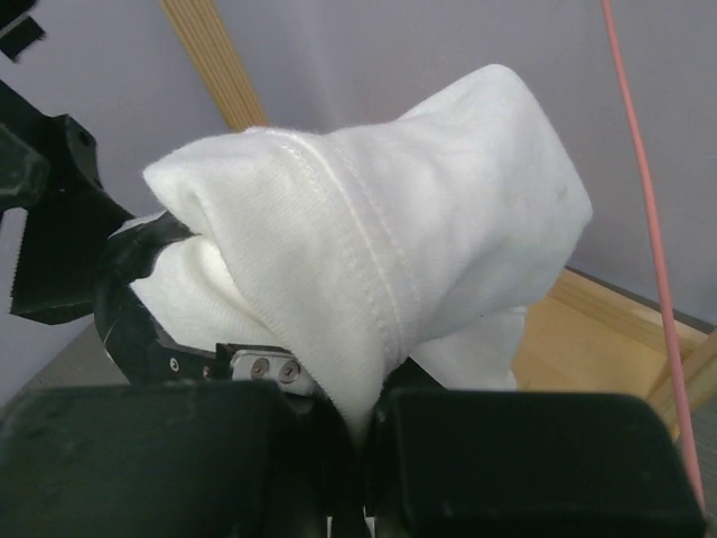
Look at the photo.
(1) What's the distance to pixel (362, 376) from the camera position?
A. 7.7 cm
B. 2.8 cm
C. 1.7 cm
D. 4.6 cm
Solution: A.
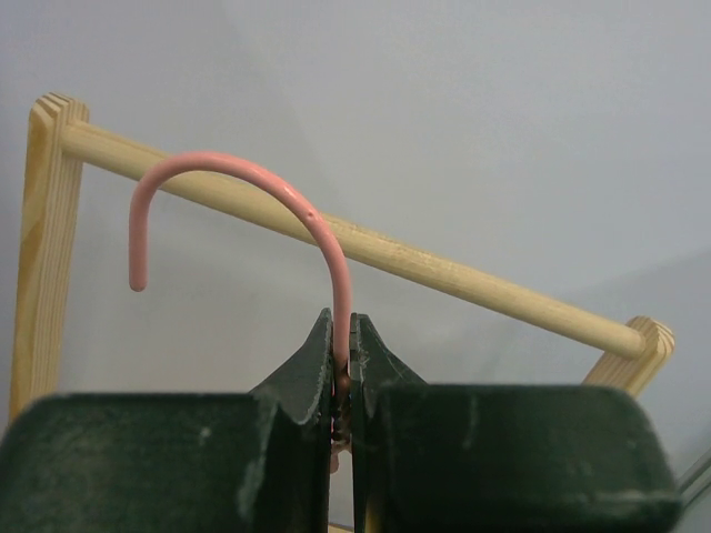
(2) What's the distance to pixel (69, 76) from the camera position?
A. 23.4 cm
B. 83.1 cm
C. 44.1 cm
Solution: C.
